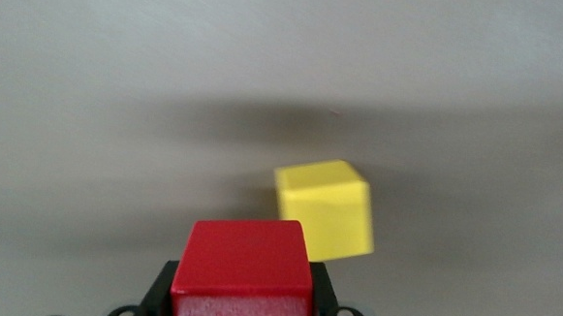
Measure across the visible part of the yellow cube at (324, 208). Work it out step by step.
Actual size ≈ 6.8 cm
Edge pixels: (319, 161), (331, 259)
Size in pixels = sqrt((331 - 319)^2 + (259 - 161)^2) = 99 px
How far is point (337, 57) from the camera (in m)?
0.255
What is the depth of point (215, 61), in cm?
25.1
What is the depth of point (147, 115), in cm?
25.6
